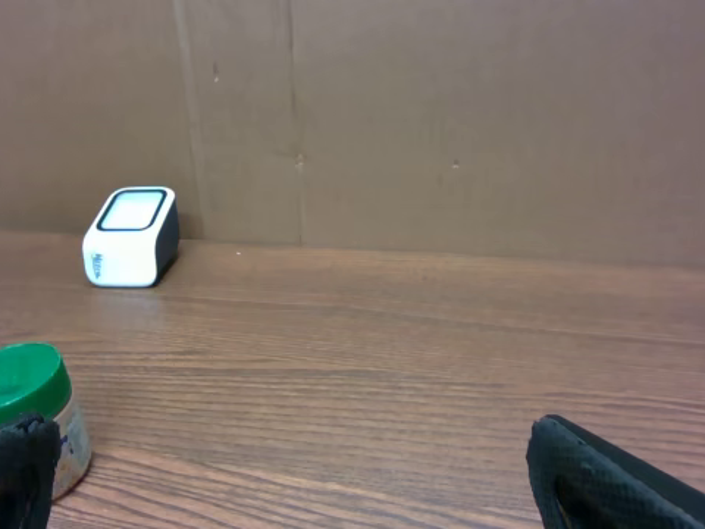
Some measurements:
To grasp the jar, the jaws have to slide left.
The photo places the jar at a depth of 278 millimeters.
